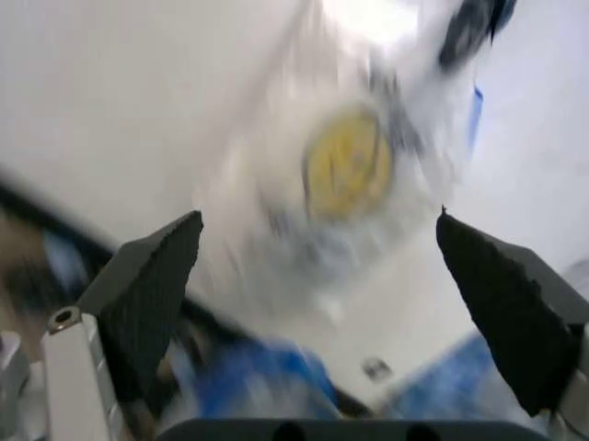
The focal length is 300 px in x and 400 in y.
**Question:** Is the point at (458, 22) at a shallower depth than the point at (430, 231)? Answer in JSON.
**Answer:** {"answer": true}

**Question:** Is the separation between the point at (496, 229) and the camera under 80 cm? Answer in JSON.
**Answer:** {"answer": true}

**Question:** Could you estimate how far the point at (129, 230) is from the camera? Use centimetres. Answer in JSON.
**Answer:** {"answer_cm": 45.4}

**Question:** What's the distance from my viewpoint to the point at (212, 213)? Use centimetres. Answer in JSON.
**Answer:** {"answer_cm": 40.2}

**Question:** Tell me the distance from the viewpoint to the point at (456, 19). Use centimetres. Answer in JSON.
**Answer:** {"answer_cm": 31.9}

